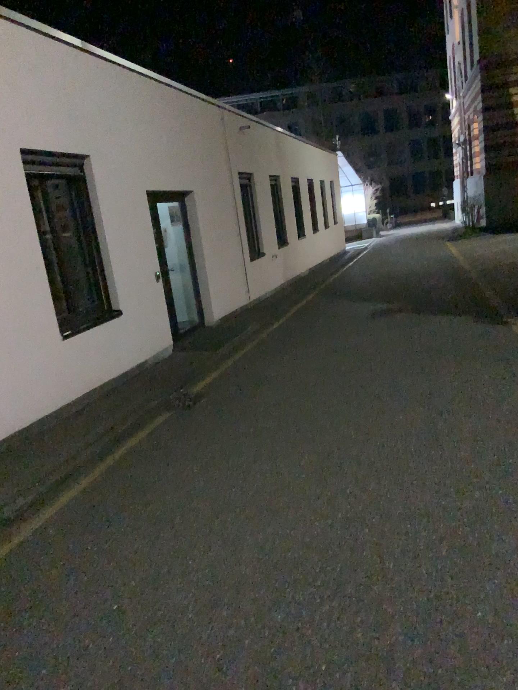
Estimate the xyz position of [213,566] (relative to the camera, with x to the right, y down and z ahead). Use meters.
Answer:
(-0.21, 1.07, 2.67)

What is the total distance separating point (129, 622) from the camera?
2.37 metres

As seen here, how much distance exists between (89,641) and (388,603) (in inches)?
47.6

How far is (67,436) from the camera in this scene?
4891mm

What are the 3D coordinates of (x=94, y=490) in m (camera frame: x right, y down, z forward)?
(-1.08, 1.01, 3.76)

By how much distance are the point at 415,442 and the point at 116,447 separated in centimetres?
231

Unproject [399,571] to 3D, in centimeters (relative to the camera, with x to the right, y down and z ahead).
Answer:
(60, 99, 242)

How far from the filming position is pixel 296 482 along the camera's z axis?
11.2 feet

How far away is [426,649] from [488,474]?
1.38 metres

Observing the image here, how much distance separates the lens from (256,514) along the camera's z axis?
122 inches

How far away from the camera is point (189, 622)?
7.57 ft

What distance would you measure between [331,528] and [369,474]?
62 cm

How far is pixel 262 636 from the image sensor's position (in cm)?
216

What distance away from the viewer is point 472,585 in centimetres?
226

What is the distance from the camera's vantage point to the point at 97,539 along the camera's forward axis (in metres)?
3.13

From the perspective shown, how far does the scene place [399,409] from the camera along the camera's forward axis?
438cm
